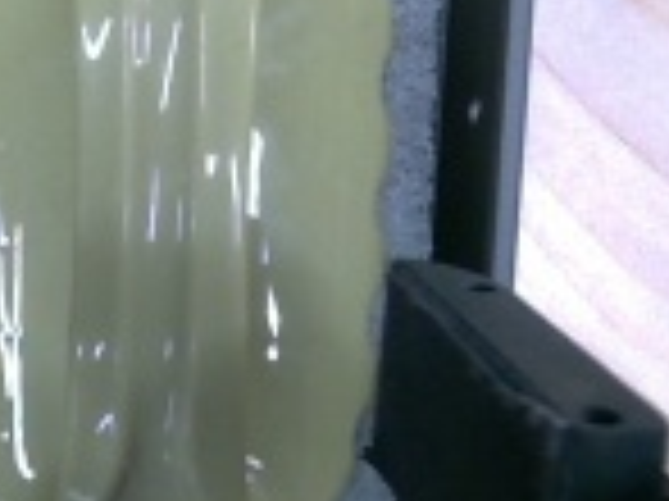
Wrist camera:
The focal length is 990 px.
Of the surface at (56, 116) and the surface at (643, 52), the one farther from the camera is the surface at (643, 52).
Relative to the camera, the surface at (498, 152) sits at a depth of 13.2 cm.
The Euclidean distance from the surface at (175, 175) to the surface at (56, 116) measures 1.7 cm.
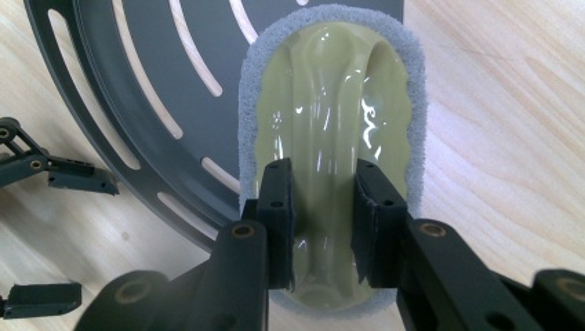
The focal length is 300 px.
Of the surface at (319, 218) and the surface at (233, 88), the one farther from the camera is the surface at (233, 88).
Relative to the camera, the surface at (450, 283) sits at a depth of 5.5 cm.
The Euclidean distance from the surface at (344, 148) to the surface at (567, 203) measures 18.5 cm.
